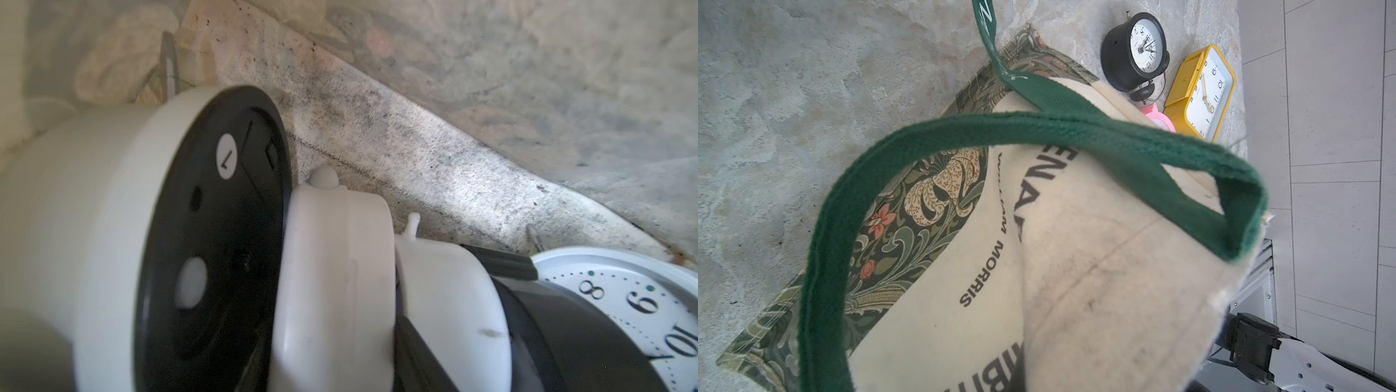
The white bell located at (448,307), left of the hand or right of it?

right

